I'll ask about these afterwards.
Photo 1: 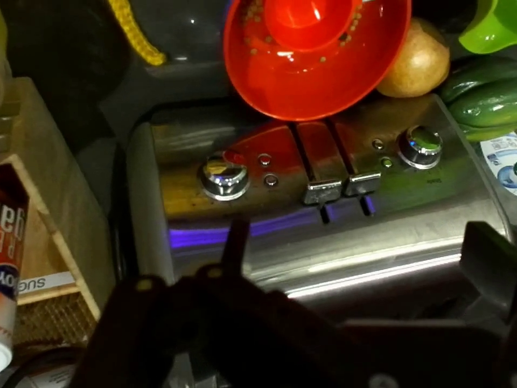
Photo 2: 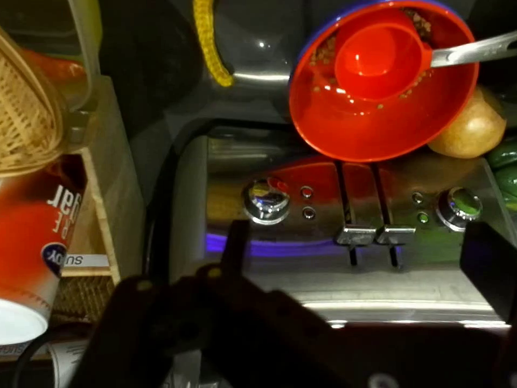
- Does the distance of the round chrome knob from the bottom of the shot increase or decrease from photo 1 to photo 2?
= decrease
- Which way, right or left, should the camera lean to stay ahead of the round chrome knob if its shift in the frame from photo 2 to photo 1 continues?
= right
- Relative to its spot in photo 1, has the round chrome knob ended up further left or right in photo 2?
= left
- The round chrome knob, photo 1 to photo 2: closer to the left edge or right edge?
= left edge
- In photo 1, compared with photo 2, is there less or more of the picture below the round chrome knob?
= more
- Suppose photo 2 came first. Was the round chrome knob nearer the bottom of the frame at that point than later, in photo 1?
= yes
